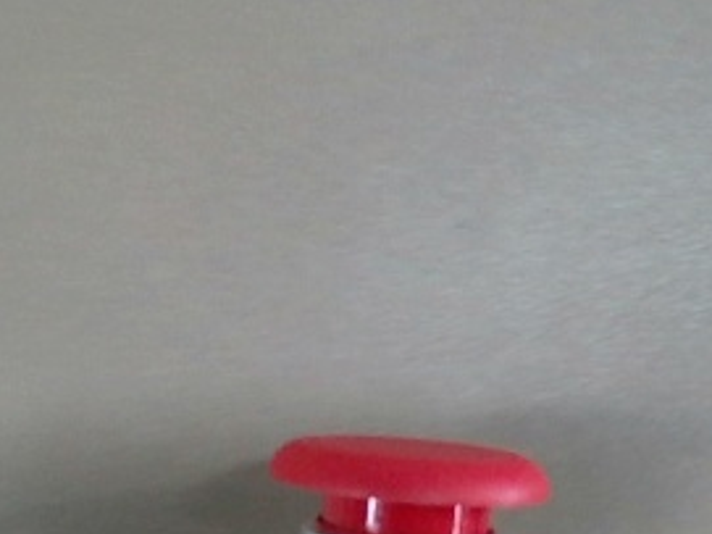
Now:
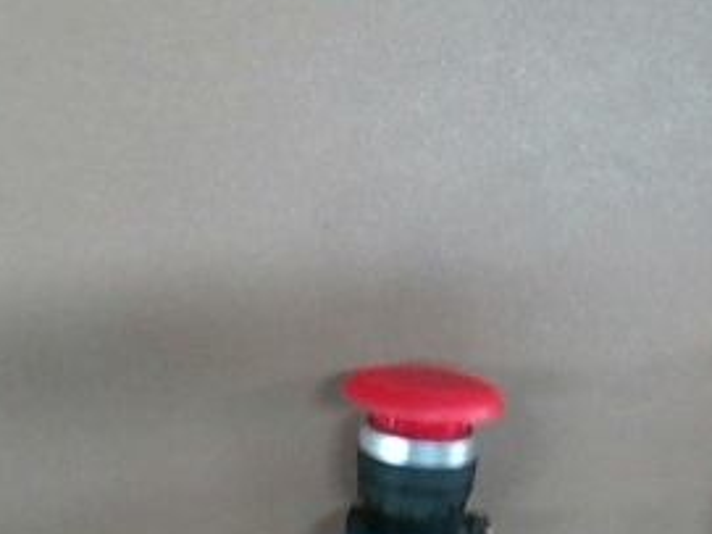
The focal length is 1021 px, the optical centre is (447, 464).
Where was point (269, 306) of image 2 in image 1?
[379, 338]
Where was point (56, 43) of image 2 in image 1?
out of view
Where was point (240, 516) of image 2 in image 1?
out of view
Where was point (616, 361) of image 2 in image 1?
out of view
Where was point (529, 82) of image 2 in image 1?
out of view
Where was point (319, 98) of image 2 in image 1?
[442, 44]
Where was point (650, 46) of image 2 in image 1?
out of view
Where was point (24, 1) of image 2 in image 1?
out of view
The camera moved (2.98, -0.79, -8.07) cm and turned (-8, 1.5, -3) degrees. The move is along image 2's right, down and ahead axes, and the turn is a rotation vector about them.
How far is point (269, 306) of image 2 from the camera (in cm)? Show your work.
Same point in image 1: (379, 338)
Lens distortion: small
With the camera's turn undone = (379, 338) rotated by (8, -1.5, 3) degrees = (360, 185)
Disparity in y = 185 - 306 = -121 px
Pixels from centre = 185 - 464 = -279 px
Depth = (focal length * move down - pixels from centre * move ahead) / disparity = (1021 * (-0.79) - (-279) * (-8.07)) / (-121) = (-806.59 - 2251.53) / (-121) = -3058.12 / (-121) = 25.3 cm
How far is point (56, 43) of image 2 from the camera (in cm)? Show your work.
Same point in image 1: out of view, so can't triangulate
Depth ~ 23.6 cm
